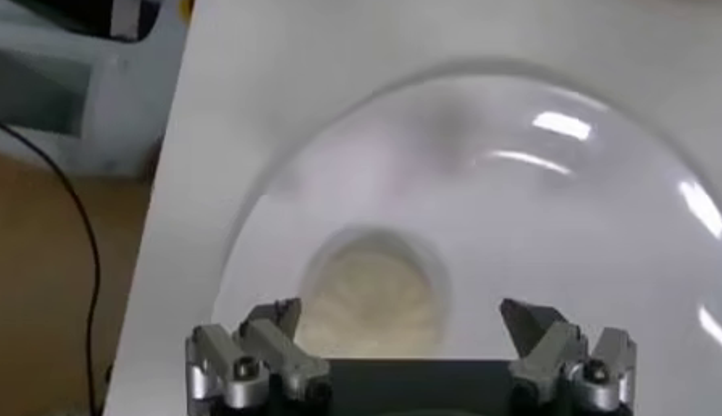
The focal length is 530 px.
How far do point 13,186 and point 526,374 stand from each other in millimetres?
1200

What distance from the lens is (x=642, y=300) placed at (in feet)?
1.050

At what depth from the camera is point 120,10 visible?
83.7 cm

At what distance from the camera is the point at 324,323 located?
32.0 cm

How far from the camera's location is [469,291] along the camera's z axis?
1.063 feet

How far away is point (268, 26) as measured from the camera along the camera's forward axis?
34.6 cm

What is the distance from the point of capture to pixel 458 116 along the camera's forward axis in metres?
0.323

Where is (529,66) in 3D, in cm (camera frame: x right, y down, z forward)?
(11.2, -9.3, 34.2)

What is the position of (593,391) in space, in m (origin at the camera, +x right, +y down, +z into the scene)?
(0.065, 0.051, 0.146)

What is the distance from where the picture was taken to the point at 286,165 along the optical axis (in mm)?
337

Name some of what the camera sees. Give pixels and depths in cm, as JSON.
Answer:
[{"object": "plate", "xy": [582, 241], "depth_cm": 32.4}, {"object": "baozi", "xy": [373, 289], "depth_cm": 32.3}]

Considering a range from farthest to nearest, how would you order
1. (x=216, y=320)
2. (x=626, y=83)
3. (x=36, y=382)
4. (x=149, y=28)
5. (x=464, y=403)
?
(x=36, y=382), (x=149, y=28), (x=626, y=83), (x=216, y=320), (x=464, y=403)

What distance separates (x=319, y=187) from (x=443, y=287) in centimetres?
9.7

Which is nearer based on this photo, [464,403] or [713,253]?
[464,403]

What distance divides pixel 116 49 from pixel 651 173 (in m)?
0.814

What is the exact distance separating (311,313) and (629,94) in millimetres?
250

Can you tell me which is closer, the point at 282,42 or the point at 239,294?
the point at 239,294

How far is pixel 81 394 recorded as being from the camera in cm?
103.8
